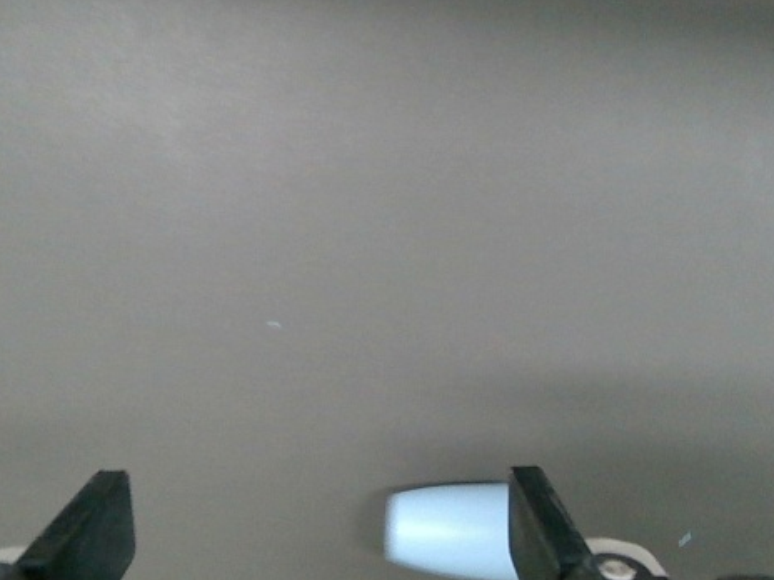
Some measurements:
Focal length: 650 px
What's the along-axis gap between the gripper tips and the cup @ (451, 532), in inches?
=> 13.5 in forward.
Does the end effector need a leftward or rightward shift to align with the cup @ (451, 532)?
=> I'd say right.
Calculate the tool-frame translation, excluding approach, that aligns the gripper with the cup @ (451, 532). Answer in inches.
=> Go 3.2 in right and 7.2 in down.
